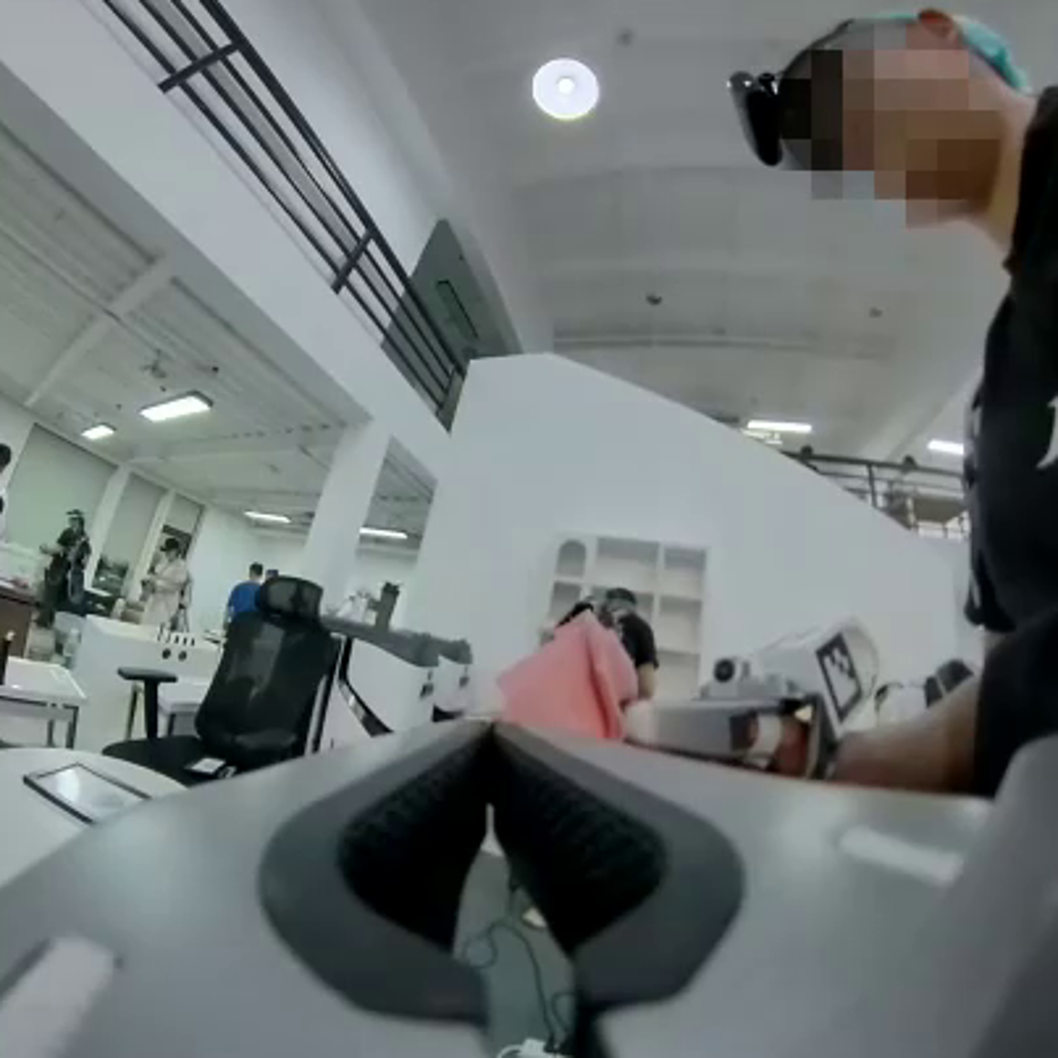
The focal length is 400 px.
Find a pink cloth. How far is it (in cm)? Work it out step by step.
Location: (578, 683)
Edge pixels: (515, 664), (637, 683)
Size in pixels = √((637 − 515)² + (683 − 664)²) = 123 px
Real size ≈ 6.5 cm
Distance = focal length × real size / size in pixels = 400 × 6.5 / 123 = 21.1 cm
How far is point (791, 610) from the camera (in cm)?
214.4
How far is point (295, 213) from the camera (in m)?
1.920
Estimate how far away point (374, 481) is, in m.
2.701
